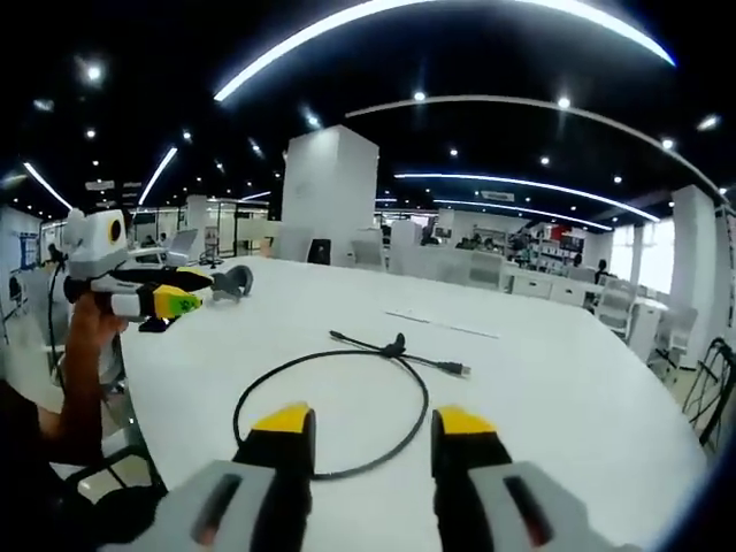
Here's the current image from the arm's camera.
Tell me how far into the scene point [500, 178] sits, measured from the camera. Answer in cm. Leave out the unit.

404.0

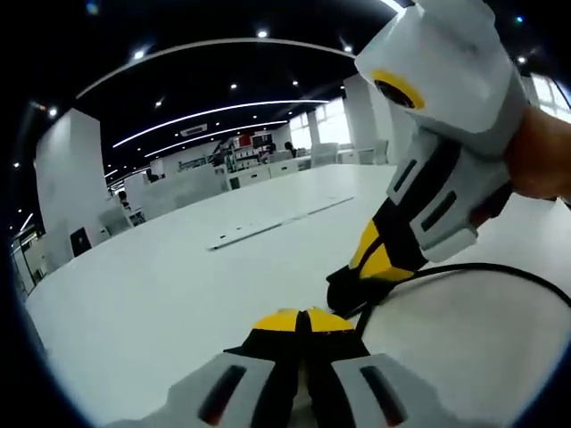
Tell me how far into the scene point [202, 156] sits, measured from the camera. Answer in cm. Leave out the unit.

491.9

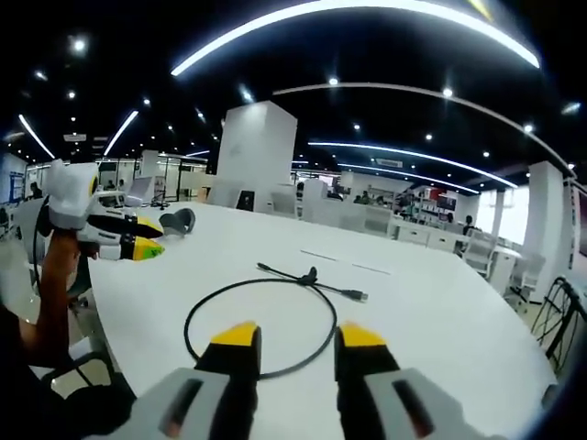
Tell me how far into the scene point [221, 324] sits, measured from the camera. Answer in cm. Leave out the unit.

23.2

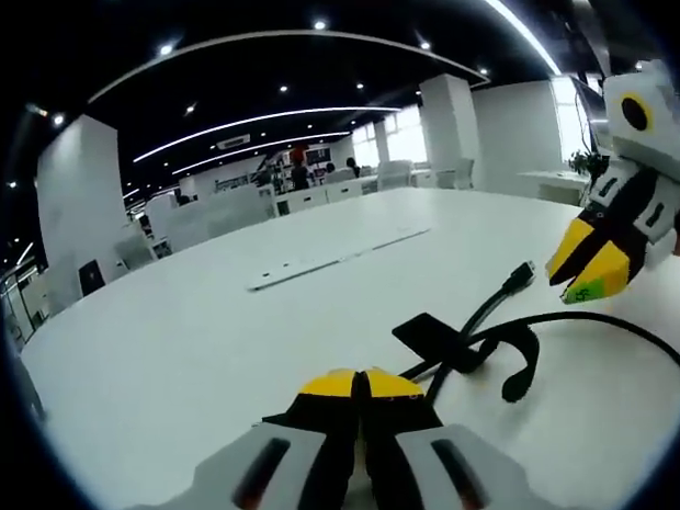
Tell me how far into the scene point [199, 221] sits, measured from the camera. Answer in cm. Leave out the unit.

81.9

